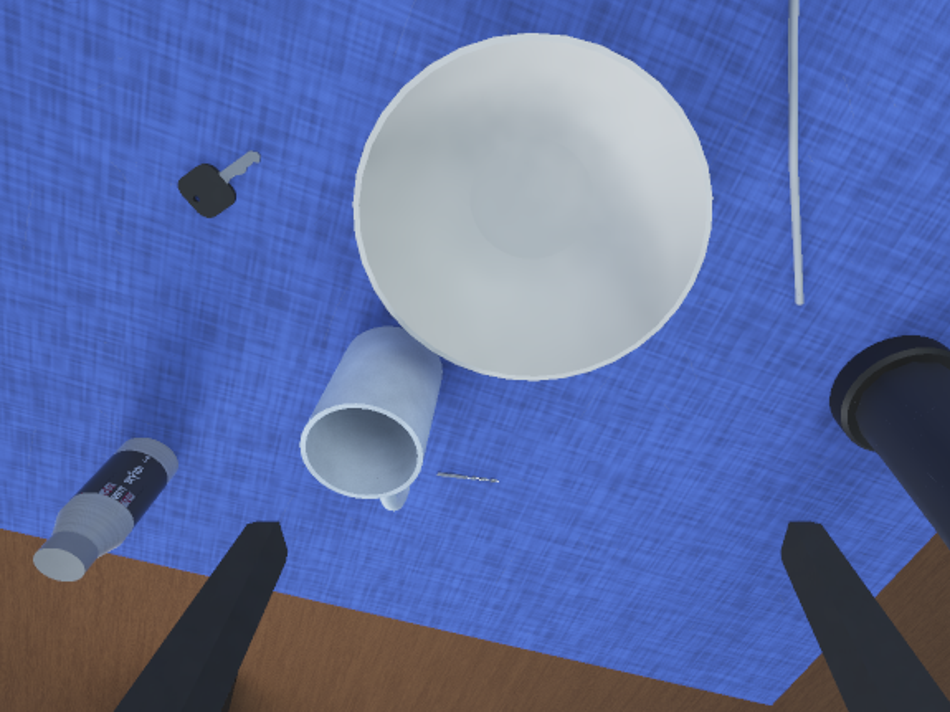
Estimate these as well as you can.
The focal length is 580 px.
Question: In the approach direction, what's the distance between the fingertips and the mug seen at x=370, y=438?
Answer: It's 22.4 cm.

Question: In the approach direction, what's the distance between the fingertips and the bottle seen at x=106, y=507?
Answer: It's 19.4 cm.

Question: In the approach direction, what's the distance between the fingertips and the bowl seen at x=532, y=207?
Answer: It's 26.4 cm.

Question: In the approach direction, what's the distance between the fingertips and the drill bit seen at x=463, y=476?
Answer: It's 25.9 cm.

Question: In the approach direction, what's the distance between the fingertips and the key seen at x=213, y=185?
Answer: It's 26.3 cm.

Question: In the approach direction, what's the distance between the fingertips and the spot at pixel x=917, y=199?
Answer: It's 27.1 cm.

